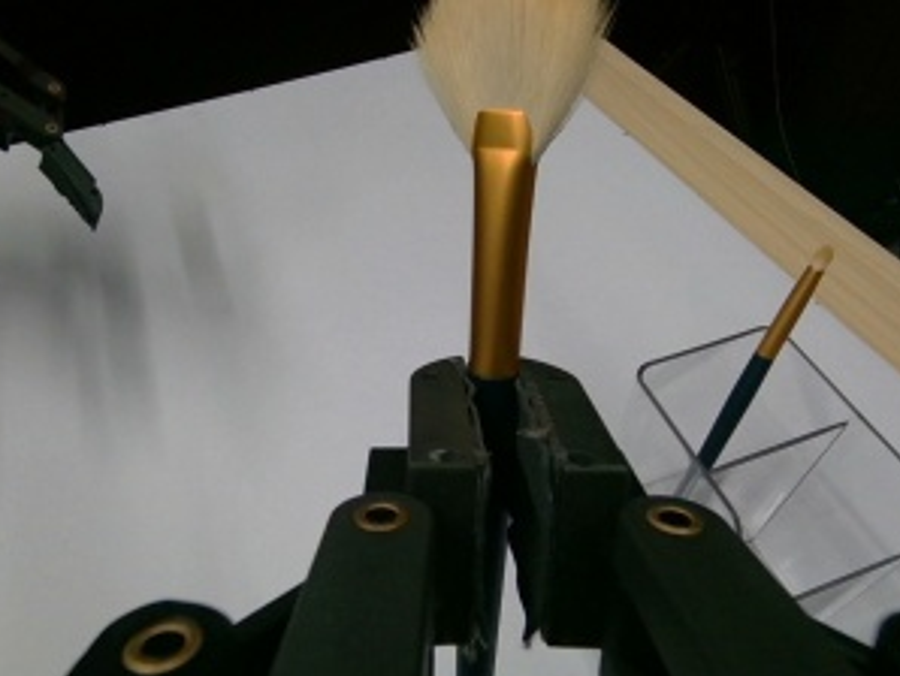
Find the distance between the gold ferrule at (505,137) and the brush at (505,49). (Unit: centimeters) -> About 1.1 cm apart.
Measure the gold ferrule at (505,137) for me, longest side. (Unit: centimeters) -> About 3.6 cm.
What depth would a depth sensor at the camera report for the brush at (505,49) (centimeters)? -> It's roughly 8.3 cm from the lens.
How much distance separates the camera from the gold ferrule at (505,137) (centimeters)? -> Around 8.3 cm.
